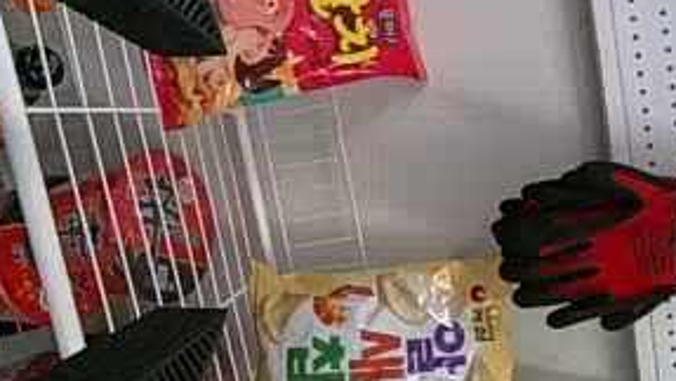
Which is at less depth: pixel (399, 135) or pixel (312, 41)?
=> I'd say pixel (312, 41).
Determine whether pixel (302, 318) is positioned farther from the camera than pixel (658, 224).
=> Yep.
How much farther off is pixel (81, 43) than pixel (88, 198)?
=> About 3.1 in.
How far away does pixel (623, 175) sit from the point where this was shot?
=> 14.3 in or so.
